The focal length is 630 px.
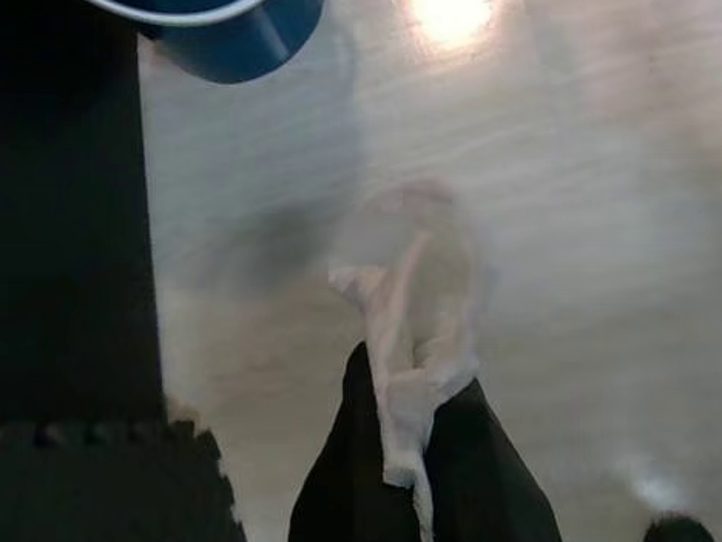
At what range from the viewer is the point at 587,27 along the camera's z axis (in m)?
0.663

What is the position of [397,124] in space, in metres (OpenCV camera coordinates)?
(0.040, -0.161, 0.701)

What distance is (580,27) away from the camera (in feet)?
2.180

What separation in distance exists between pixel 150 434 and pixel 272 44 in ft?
1.431

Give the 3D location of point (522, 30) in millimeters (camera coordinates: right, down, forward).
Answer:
(173, -258, 683)

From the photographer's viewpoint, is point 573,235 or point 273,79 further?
point 273,79

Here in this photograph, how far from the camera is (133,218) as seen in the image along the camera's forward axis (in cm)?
72.1

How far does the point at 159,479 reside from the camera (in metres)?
0.562

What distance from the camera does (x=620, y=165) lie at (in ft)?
2.025

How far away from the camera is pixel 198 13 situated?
1.963 feet

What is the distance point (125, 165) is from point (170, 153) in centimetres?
5.7

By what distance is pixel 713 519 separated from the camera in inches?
21.59

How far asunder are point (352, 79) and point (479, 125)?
0.162 metres

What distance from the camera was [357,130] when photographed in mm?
714

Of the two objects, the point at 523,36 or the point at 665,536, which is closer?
the point at 665,536

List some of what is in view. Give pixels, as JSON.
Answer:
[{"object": "crumpled white tissue", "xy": [412, 301]}]

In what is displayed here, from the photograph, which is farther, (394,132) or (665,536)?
(394,132)

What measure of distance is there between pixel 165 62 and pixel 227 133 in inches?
4.73
